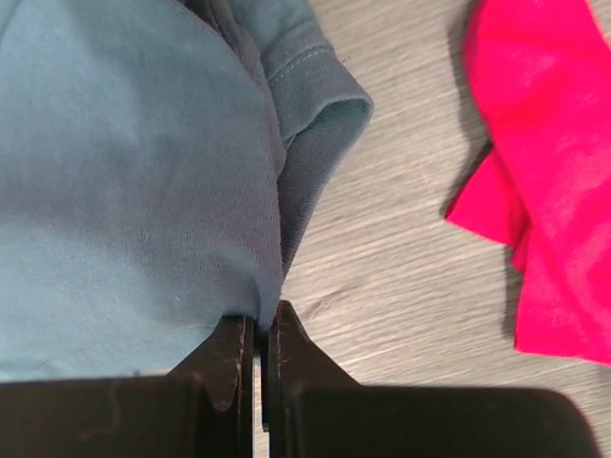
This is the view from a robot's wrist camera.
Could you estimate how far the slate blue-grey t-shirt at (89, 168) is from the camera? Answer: 15.5 cm
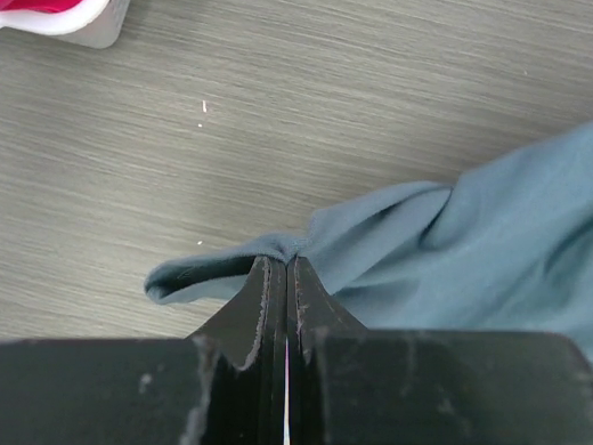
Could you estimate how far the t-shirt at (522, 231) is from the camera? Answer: 31.0 cm
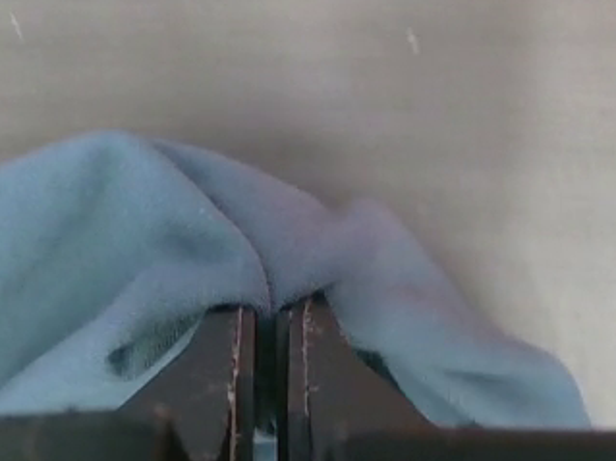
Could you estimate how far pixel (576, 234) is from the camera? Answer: 27.8 cm
